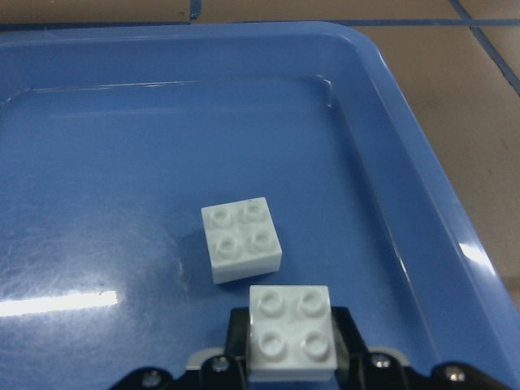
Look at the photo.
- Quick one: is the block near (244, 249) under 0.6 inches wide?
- no
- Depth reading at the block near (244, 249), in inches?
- 6.6 inches
